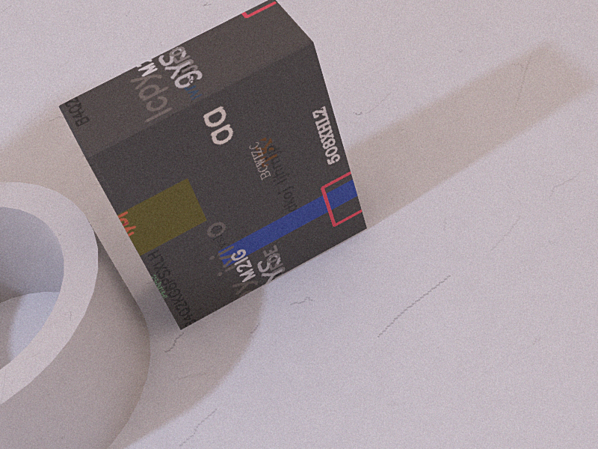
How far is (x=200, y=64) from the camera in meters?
0.310

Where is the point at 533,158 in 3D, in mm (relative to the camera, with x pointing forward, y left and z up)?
(372, -84, 24)

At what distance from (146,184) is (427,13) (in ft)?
0.588

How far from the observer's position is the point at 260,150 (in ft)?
1.060

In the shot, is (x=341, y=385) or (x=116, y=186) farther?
(x=341, y=385)

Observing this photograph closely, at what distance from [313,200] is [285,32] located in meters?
0.062

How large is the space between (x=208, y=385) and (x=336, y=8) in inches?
7.54

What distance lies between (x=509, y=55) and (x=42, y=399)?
0.732 feet

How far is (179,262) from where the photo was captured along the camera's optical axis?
1.107 ft

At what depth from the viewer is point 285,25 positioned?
12.30 inches

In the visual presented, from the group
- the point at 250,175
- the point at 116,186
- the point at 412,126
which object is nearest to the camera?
the point at 116,186

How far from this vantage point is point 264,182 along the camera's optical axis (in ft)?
1.090

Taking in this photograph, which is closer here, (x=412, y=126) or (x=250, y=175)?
(x=250, y=175)

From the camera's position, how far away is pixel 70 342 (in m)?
0.305

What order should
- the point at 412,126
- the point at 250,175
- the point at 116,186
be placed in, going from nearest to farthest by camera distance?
1. the point at 116,186
2. the point at 250,175
3. the point at 412,126

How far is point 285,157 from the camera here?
0.329m

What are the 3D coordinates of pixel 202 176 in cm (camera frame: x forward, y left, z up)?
(31.9, 2.9, 1.5)

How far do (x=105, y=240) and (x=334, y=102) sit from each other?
0.345ft

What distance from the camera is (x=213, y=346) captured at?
351 mm

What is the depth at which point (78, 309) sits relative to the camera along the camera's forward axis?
0.311m

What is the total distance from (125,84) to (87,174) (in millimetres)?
118

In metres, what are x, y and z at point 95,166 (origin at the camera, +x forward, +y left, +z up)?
(0.299, 0.058, 0.017)
